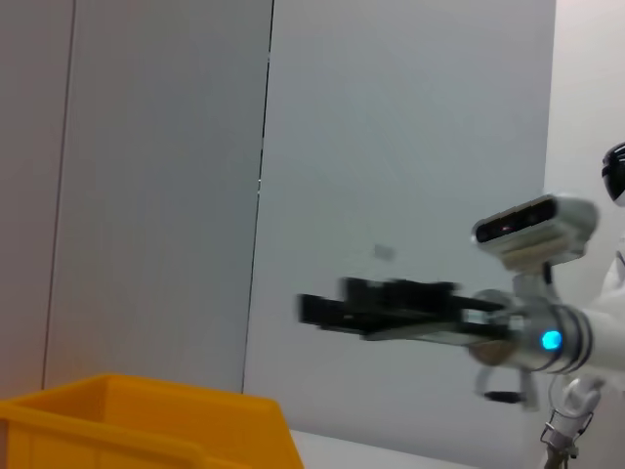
Q1. What is the distance between the camera and point [616, 40]?
A1. The depth is 2.345 m.

Q2. How far does point [126, 38] lie from the point of view of this shot?
A2. 0.589 m or so.

Q3. Looking at this photo, what's the depth of point [90, 186]?
A3. Around 0.553 m.

Q4. What's the depth of point [349, 111] in this frame?
A4. I'd estimate 0.869 m.

Q5. What distance is point [89, 158] from the camera at?
A5. Roughly 0.549 m from the viewpoint.

Q6. Depth to point [439, 124], please.
A6. 0.829 m.

Q7. how far away is point [386, 405] from the camera in this shot
A7. Around 0.831 m.

